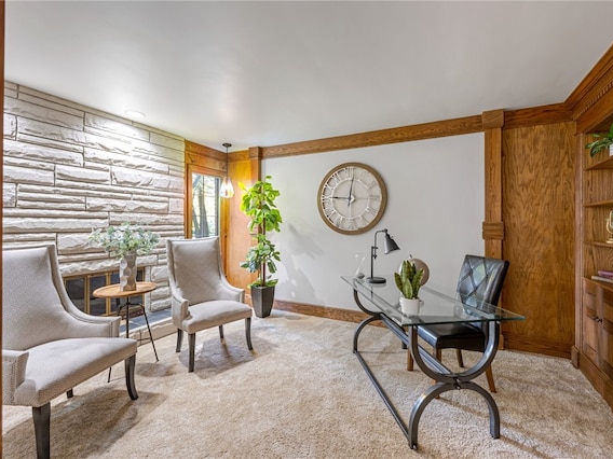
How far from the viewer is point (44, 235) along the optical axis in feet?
8.50

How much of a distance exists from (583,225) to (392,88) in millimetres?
2018

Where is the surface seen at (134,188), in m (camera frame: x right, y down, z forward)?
(-1.89, -0.46, 3.29)

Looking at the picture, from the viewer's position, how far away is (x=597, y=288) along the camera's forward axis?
83.7 inches

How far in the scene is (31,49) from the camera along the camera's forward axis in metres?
1.98

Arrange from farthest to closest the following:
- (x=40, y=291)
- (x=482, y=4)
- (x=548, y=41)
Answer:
(x=40, y=291), (x=548, y=41), (x=482, y=4)

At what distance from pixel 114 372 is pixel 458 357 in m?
2.85

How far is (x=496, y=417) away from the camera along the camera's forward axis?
5.27 ft

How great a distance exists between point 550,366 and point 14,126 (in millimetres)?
4881

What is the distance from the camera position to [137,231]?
276 centimetres

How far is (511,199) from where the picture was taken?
2.79 meters

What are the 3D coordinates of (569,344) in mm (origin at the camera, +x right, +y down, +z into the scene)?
(2439, 1065, 2536)

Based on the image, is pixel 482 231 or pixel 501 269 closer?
pixel 501 269

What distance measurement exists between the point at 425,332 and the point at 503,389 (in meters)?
0.74

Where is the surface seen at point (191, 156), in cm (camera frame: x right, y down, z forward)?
(-156, -100, 403)

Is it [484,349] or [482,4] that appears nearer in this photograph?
[482,4]

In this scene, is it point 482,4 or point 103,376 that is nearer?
point 482,4

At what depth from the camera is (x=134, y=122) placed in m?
3.29

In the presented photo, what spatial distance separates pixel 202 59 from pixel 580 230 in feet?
10.9

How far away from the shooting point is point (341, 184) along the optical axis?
3679mm

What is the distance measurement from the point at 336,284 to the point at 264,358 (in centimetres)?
140

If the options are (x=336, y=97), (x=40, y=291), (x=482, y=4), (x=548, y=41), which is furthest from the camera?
(x=336, y=97)

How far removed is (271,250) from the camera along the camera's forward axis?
3881 millimetres
